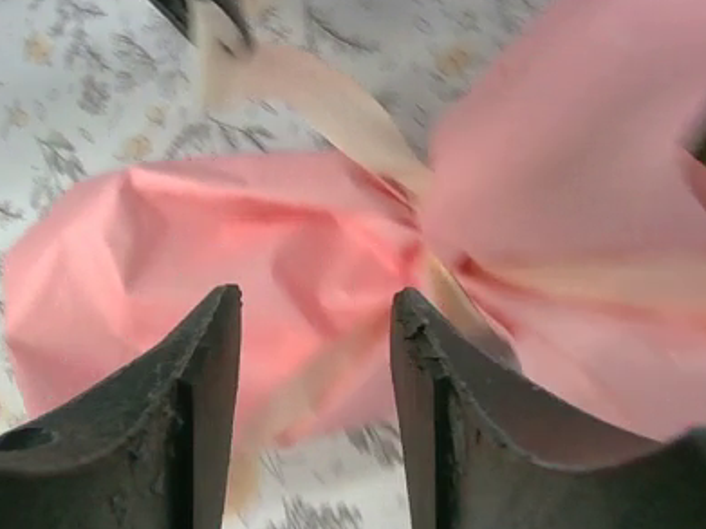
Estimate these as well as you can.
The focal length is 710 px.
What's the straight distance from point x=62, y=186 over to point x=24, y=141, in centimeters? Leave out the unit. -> 3.7
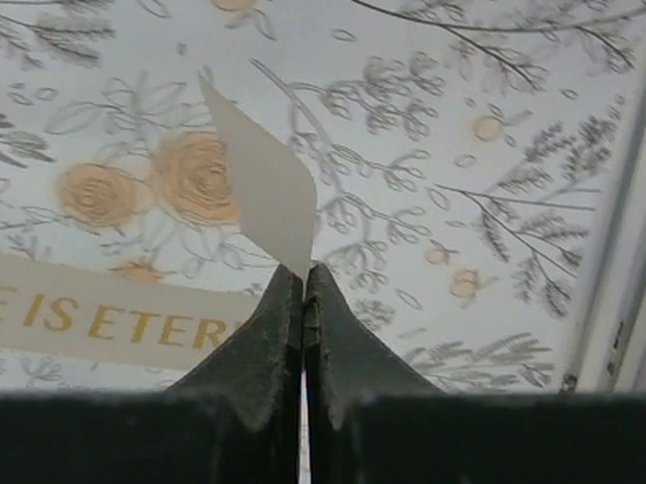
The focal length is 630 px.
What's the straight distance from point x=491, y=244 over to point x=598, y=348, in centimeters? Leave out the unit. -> 8.4
